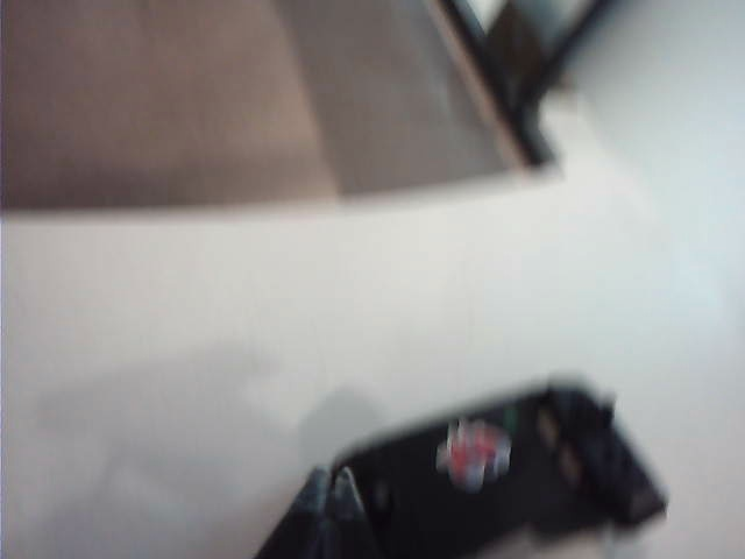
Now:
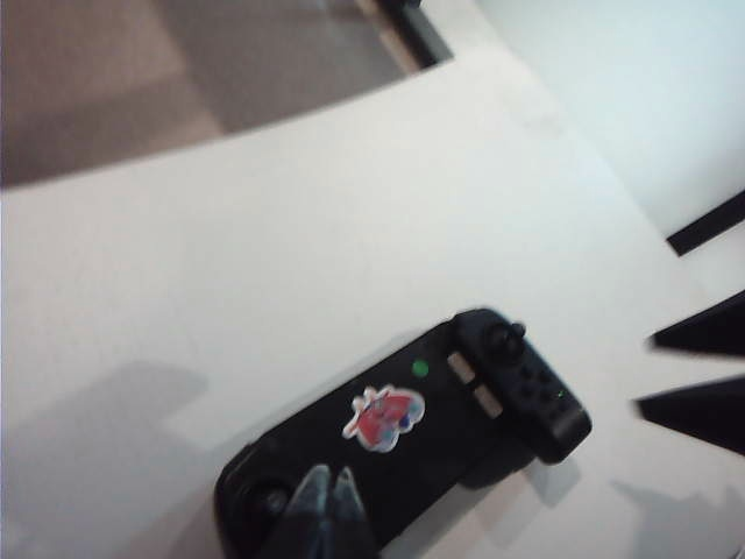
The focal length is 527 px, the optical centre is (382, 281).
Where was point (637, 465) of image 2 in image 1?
out of view
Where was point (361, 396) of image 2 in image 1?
[456, 431]
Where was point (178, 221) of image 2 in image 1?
[324, 260]
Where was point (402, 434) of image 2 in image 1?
[487, 474]
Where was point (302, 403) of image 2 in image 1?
[401, 429]
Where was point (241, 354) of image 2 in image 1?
[357, 377]
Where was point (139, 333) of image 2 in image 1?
[282, 343]
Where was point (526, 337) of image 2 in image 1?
[610, 416]
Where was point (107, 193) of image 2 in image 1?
[275, 230]
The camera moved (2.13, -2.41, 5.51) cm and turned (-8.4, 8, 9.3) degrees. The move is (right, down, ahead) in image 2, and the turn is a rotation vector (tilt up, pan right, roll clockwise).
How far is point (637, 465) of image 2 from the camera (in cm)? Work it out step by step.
Match in image 1: out of view, so can't triangulate
Estimated depth ≈ 38.4 cm
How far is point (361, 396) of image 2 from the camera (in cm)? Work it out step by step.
Match in image 1: (456, 431)
Lens distortion: small
Corrected for the turn = (456, 431) rotated by (8.4, -8, -9.3) degrees = (397, 342)
Disparity in y = 342 - 396 = -54 px
Pixels from centre = 342 - 281 = 61 px
Depth = (focal length · move down - pixels from centre · move ahead) / disparity = (527 · (-2.41) - 61 · 5.51) / (-54) = (-1270.07 - 336.11) / (-54) = -1606.18 / (-54) = 29.7 cm
